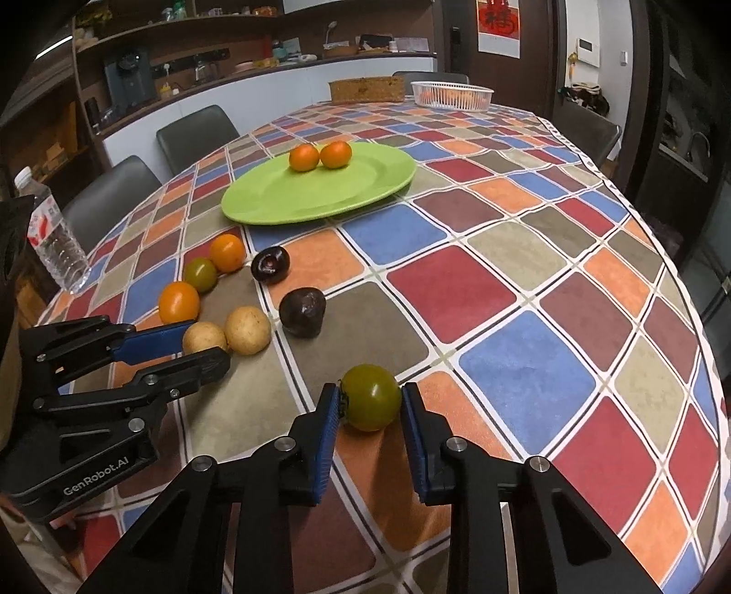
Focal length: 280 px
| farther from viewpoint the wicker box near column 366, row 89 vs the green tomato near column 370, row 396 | the wicker box |
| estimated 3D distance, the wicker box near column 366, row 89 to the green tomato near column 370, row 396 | 1011 mm |
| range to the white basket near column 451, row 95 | 604 mm |
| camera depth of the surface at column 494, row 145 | 386 mm |
